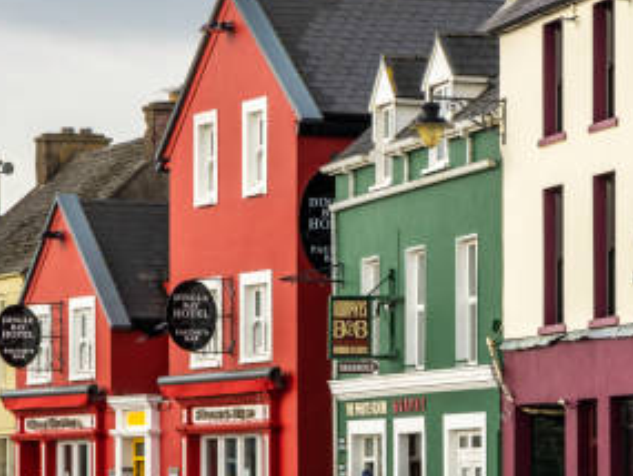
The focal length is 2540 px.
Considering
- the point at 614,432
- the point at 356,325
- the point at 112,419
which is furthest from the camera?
the point at 112,419

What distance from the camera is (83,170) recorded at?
62.8m

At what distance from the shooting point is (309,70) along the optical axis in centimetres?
4706

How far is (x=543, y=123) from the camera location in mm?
37476

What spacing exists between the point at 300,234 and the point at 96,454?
10.4 meters

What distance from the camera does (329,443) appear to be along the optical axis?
45950mm

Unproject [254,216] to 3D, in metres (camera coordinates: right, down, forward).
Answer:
(-1.17, -0.40, 48.02)

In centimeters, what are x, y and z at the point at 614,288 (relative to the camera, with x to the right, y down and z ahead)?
(412, 70, 3549)

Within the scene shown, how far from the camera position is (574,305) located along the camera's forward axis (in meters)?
36.4

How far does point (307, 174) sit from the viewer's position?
151 ft

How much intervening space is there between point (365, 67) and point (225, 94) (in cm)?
329

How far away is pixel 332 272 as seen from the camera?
45239mm

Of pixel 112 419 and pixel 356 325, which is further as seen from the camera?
pixel 112 419

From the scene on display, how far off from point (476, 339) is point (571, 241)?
3835 mm

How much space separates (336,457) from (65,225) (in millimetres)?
12589

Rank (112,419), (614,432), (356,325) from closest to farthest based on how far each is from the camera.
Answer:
(614,432) → (356,325) → (112,419)

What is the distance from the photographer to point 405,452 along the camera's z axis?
42.3m

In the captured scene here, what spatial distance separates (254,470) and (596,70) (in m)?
14.8

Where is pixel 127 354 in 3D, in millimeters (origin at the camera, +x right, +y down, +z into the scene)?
(-3966, 2450, 53337)

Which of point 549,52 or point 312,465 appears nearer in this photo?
point 549,52

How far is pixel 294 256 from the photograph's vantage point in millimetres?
46155

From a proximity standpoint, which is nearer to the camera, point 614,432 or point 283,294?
point 614,432

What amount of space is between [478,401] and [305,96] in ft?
29.1
